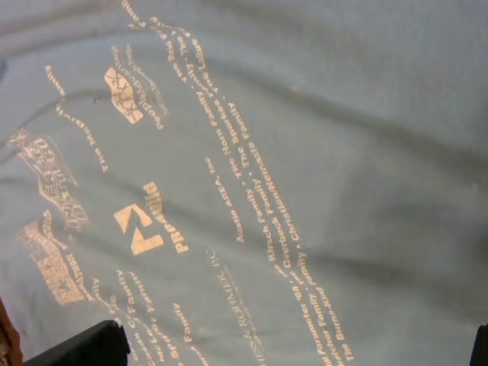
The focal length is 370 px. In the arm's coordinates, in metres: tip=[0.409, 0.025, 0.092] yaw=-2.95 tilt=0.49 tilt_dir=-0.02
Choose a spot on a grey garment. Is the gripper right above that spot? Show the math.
Grey garment: at (457, 125)
Spot straight below the gripper: (398, 218)
Error right in the picture ≈ 0.020 m
Error up in the picture ≈ 0.046 m
Picture right, in the arm's axes = (cos(yaw), sin(yaw)) = (cos(-2.95), sin(-2.95)) = (-0.982, -0.190)
Picture up, in the arm's axes = (-sin(yaw), cos(yaw)) = (0.190, -0.982)
Move = error right × picture right + error up × picture up = 0.020 × (-0.982, -0.190) + 0.046 × (0.190, -0.982) = (-0.011, -0.049) m
Target = tip + move = (0.409, 0.025) + (-0.011, -0.049) = (0.398, -0.024) m
Length of the move = √((-0.011)² + (-0.049)²) = 0.050 m
Lined up (within 0.02 m)? 0.050 ≥ 0.02, so no
